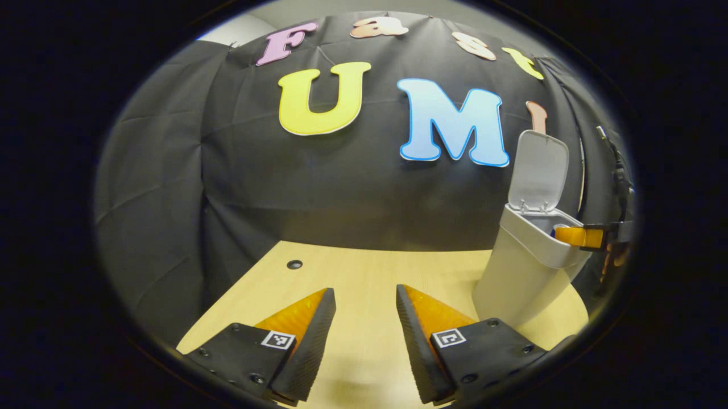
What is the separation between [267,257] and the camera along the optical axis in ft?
2.11

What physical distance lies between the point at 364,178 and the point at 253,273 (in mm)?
558

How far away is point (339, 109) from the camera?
50.1 centimetres

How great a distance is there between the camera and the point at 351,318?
38.9 cm

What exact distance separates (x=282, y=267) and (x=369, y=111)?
0.69 m

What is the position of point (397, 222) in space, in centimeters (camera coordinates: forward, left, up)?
(63.1, -11.3, -5.3)

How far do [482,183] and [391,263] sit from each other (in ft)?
1.53

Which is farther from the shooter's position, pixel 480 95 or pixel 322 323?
pixel 480 95

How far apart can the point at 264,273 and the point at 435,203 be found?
66.8 centimetres

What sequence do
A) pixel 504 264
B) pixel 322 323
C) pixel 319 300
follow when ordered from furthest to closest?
pixel 504 264 > pixel 319 300 > pixel 322 323

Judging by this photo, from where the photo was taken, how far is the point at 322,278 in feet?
1.80

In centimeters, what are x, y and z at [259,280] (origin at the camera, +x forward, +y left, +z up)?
(50.4, 36.6, -27.6)

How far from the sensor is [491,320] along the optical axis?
6.1 centimetres

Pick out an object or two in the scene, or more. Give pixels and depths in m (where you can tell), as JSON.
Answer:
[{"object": "desktop", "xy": [352, 273], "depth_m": 0.579}, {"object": "blue can", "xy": [553, 231]}, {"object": "bin", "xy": [523, 278]}]

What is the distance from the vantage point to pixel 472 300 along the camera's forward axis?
41.2 centimetres

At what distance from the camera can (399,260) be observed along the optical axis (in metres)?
0.65

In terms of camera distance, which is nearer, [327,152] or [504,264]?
[504,264]

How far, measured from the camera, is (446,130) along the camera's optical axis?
1.599 feet
